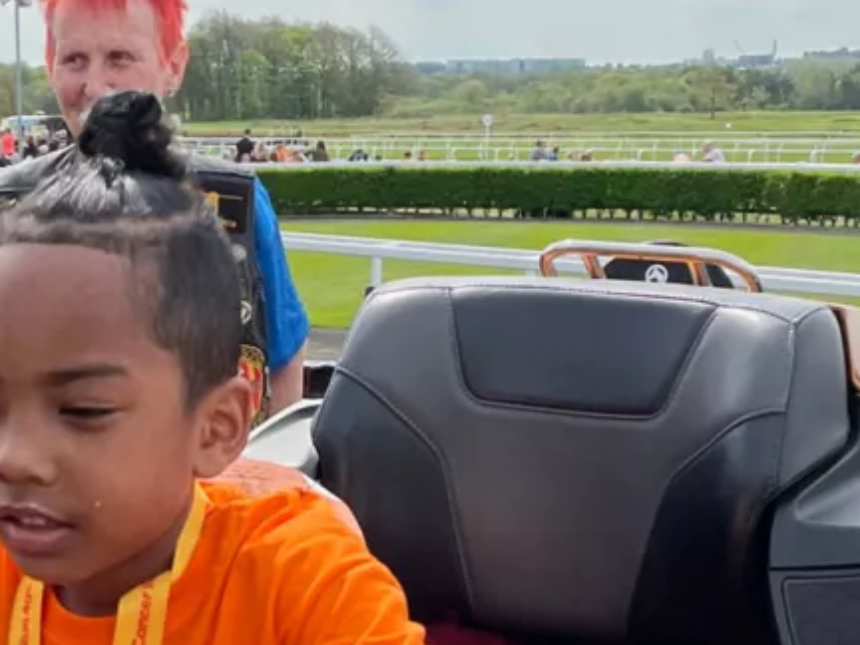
### What distance separates the seat backrest seen at (582, 454) from the point at (60, 319)?
1: 0.4 meters
2: 0.6 meters
2: 0.6 meters

### quick q: the seat backrest under 0.8 meters from the cam?
1: Yes
2: No
2: No

### farther from camera: the point at (56, 363) than the point at (508, 548)?
1: Yes
2: No
2: No

### Which sits closer to the camera, the point at (60, 319) or the point at (743, 325), in this frame?
1: the point at (60, 319)
2: the point at (743, 325)
1: the point at (60, 319)

### What's the length of the vector from the point at (743, 325) to the point at (56, 363)?
1: 1.0 meters
2: 0.6 meters
3: 0.4 meters
2: 0.6 meters

